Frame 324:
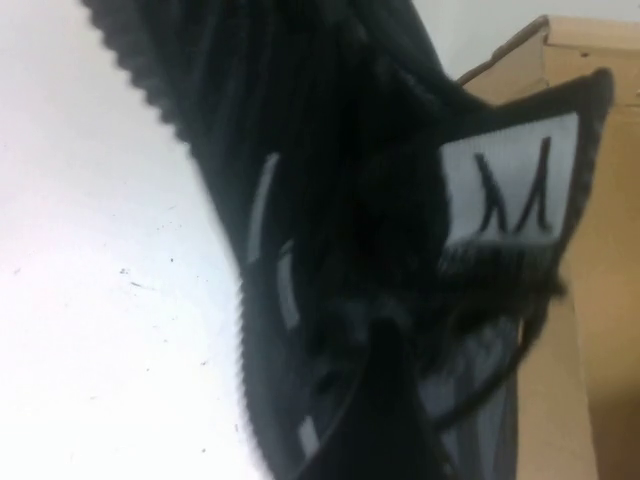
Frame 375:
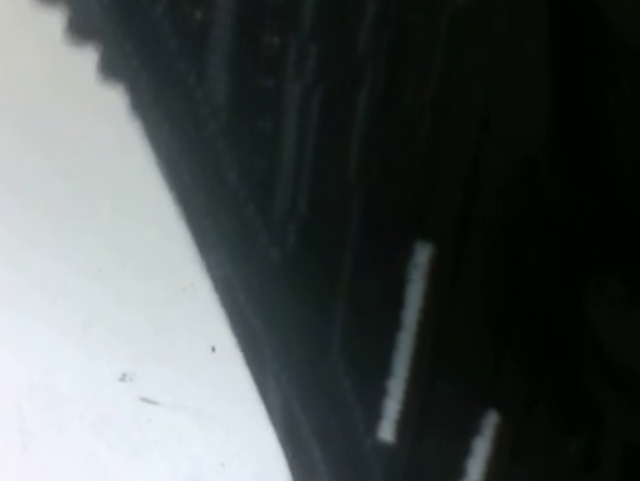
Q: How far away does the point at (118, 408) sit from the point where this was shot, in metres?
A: approximately 0.437 metres
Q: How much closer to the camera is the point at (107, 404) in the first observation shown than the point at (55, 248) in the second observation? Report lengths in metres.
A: 0.064 metres
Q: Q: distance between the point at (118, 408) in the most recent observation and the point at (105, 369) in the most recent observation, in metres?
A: approximately 0.016 metres
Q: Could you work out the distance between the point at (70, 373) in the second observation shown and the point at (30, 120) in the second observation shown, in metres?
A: approximately 0.106 metres
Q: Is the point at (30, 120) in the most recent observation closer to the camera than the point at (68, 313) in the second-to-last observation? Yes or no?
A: no
